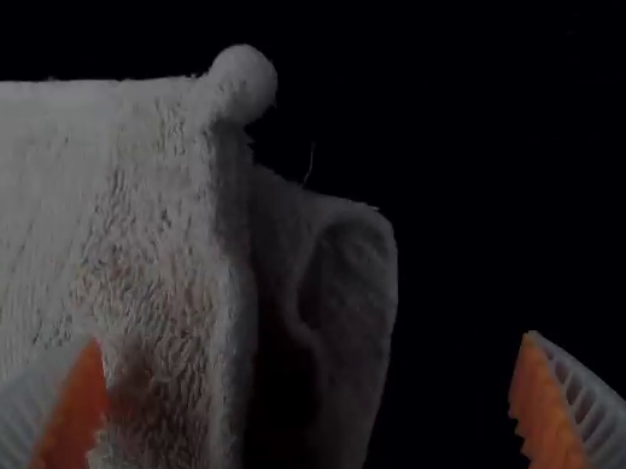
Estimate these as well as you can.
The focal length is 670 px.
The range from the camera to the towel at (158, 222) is 5.6 inches.
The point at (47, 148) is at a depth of 6.5 inches.
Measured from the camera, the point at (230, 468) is 5.1 inches away.
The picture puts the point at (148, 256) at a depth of 5.6 inches.
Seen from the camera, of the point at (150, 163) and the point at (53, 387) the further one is the point at (150, 163).
